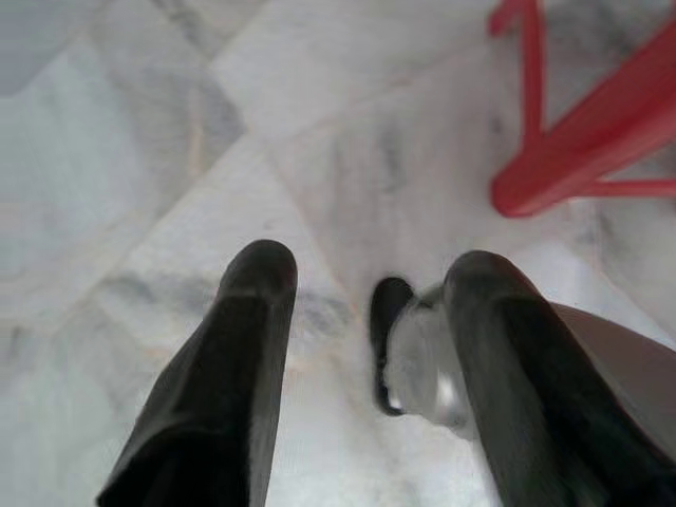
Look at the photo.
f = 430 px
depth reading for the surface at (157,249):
65.9cm
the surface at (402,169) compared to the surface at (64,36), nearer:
The surface at (402,169)
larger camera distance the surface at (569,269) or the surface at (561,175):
The surface at (569,269)
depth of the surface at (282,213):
65.3cm
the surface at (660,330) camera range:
62.0cm
